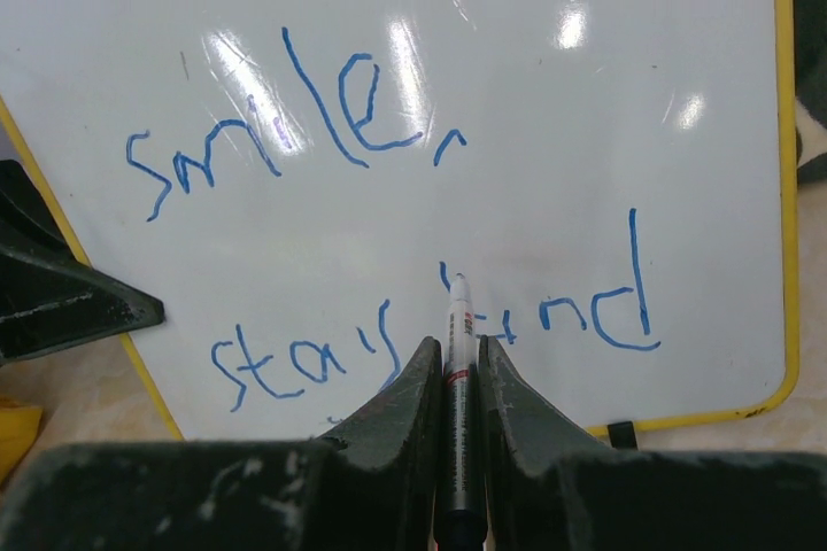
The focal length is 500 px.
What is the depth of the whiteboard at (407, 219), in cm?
24.2
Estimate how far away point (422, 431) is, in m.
0.083
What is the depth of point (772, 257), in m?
0.219
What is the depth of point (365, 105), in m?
0.217
